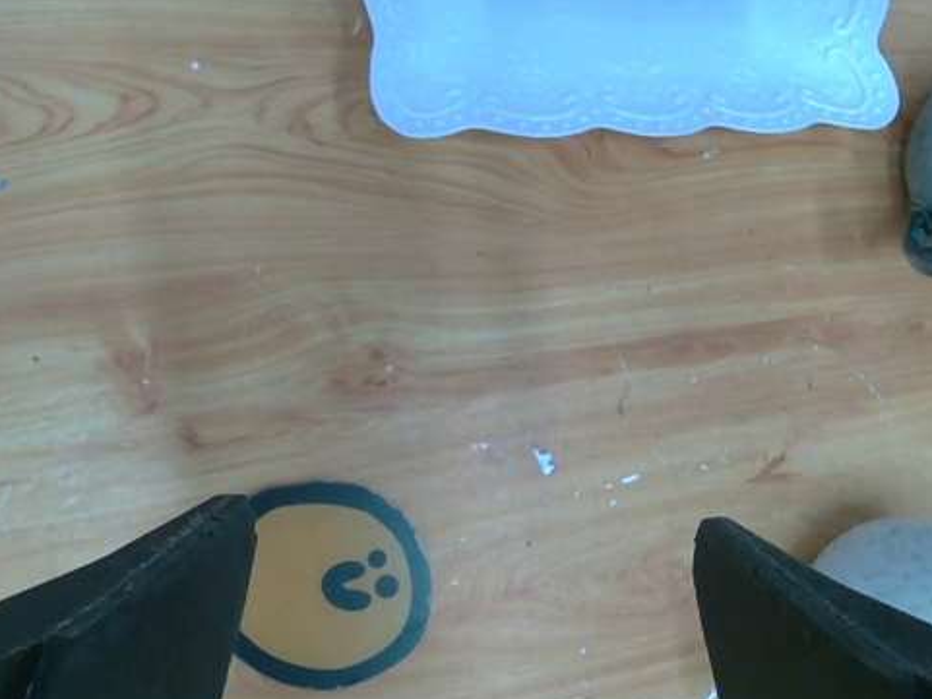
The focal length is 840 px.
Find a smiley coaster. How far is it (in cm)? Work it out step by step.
Location: (338, 599)
Opposite edges: (327, 687), (348, 485)
Size in pixels = √((348 − 327)² + (687 − 485)²) = 203 px
Actual size ≈ 8.2 cm
Distance from the camera = focal length × actual size ÷ size in pixels = 840 × 8.2 ÷ 203 = 33.9 cm
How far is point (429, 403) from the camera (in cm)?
34.4
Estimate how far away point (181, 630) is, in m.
0.114
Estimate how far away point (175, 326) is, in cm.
31.3
